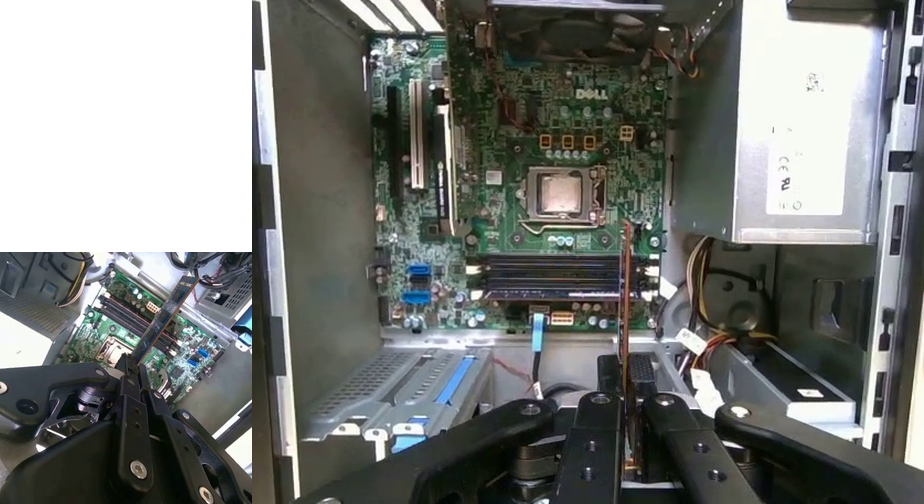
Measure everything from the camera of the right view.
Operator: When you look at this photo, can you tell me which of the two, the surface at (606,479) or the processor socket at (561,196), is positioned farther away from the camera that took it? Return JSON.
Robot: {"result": "processor socket at (561,196)"}
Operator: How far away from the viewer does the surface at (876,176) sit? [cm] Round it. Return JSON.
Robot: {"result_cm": 24}
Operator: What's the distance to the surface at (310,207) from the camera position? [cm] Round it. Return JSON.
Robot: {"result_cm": 28}
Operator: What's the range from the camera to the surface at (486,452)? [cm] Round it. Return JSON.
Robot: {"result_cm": 10}
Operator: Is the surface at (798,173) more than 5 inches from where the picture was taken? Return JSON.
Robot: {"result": true}
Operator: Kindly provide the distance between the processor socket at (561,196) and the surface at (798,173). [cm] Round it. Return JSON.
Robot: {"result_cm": 19}
